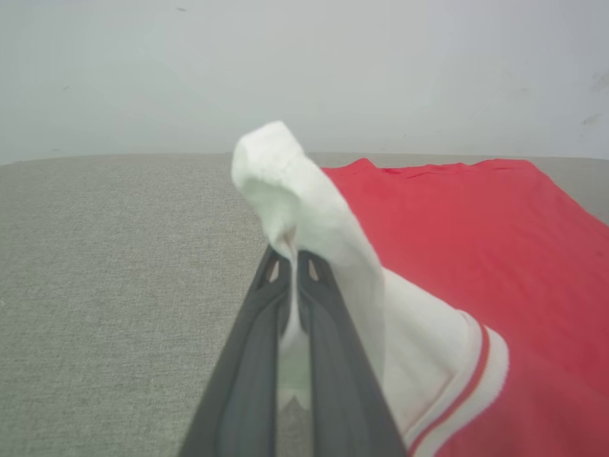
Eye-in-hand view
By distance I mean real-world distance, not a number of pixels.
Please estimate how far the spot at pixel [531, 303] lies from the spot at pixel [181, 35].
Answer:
56.0 cm.
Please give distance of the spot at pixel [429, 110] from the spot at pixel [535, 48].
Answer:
21.9 cm.
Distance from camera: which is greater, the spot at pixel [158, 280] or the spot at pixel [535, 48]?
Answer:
The spot at pixel [535, 48].
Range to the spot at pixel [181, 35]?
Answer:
46.5 cm.
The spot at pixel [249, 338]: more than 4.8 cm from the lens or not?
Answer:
Yep.
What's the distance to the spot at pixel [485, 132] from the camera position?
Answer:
64.5 cm.
